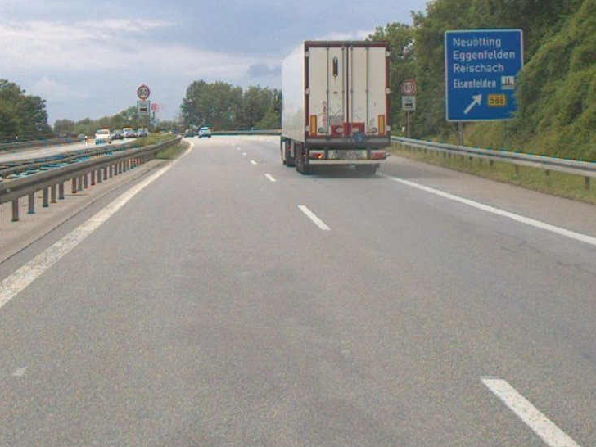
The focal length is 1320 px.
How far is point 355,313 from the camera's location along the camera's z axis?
11.2 meters

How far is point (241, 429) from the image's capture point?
6909 millimetres

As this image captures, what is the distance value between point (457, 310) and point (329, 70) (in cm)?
2782

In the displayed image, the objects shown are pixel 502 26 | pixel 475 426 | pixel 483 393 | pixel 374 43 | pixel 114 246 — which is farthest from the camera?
pixel 502 26

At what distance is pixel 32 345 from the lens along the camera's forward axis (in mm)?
9350

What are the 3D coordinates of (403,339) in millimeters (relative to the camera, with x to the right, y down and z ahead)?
(761, 800, 9788)

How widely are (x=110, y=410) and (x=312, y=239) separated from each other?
11314 mm

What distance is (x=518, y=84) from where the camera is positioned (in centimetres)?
5880

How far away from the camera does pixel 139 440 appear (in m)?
6.57

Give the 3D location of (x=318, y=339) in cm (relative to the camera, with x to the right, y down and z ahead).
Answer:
(15, 80, 979)

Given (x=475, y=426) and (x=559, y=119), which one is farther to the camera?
(x=559, y=119)

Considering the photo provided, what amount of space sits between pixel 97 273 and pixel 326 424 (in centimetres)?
740

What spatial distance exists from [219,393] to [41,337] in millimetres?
2430

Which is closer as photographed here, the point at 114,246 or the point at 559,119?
the point at 114,246

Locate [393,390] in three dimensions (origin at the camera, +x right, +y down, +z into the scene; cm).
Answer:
(56, 93, 790)

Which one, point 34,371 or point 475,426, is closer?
point 475,426

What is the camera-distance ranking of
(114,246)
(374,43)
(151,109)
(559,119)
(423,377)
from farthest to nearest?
(151,109)
(559,119)
(374,43)
(114,246)
(423,377)

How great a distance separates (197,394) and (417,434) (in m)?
1.48

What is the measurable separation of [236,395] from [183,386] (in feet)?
1.26

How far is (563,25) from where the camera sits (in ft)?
196

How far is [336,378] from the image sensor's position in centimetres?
825

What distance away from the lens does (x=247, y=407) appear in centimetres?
732

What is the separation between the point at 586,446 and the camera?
6.61m
